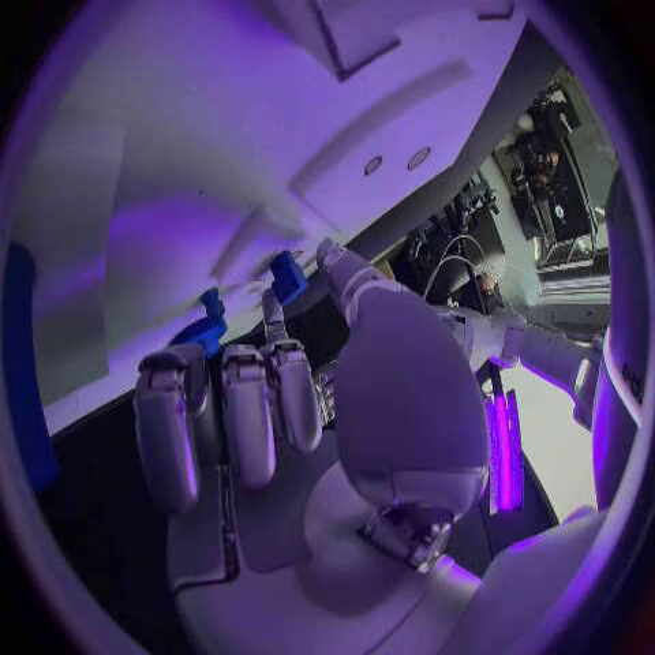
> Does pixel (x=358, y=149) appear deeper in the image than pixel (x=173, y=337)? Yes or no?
No
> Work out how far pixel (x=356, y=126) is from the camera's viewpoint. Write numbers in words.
Six centimetres
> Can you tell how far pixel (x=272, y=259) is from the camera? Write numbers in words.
Thirteen centimetres
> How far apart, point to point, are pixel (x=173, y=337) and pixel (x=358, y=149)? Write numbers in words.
Seventeen centimetres
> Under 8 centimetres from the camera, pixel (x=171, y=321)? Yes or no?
No
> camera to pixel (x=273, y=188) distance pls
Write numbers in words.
Seven centimetres
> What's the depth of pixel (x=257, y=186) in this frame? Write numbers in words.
Seven centimetres
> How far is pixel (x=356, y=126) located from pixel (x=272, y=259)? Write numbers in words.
Nine centimetres
